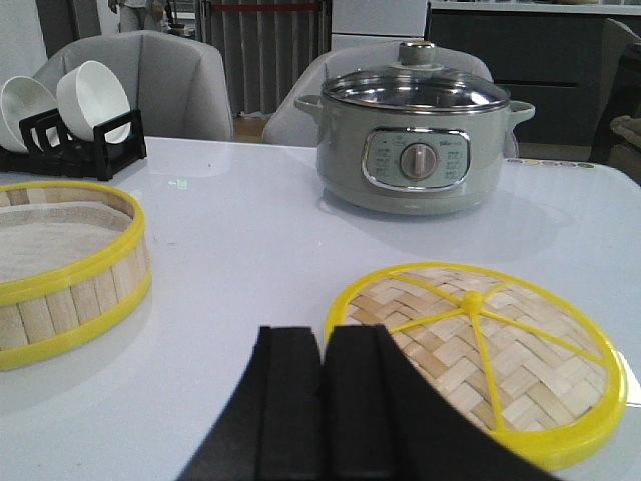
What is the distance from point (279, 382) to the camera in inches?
3.65

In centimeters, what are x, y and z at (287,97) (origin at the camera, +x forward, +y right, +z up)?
(100.9, -6.0, 26.8)

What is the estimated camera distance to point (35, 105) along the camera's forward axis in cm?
77.3

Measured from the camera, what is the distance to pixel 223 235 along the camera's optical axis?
57.0 centimetres

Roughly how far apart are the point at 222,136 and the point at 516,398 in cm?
74.5

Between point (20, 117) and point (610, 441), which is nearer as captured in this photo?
point (610, 441)

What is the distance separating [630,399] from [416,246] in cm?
25.5

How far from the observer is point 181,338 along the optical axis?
403 millimetres

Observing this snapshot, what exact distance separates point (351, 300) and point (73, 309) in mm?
219

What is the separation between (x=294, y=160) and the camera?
2.703 ft

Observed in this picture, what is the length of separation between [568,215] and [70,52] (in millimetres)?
994

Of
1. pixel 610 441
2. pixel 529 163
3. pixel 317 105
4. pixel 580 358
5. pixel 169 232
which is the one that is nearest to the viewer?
pixel 610 441

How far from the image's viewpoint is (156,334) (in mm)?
408

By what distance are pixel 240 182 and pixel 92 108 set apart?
25.0 cm

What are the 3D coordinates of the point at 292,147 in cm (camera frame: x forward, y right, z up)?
(88.7, -4.4, 14.6)

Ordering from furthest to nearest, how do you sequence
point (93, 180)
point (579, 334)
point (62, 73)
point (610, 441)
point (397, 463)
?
1. point (62, 73)
2. point (93, 180)
3. point (579, 334)
4. point (610, 441)
5. point (397, 463)

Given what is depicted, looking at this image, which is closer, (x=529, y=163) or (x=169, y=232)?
(x=169, y=232)

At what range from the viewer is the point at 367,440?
0.257 feet

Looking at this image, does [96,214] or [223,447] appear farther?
[96,214]

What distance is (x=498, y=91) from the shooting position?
637 millimetres

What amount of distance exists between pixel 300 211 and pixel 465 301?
30.1cm

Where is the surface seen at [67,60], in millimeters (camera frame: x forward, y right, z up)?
(1038, -520, 351)

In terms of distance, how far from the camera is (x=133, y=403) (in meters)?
0.340
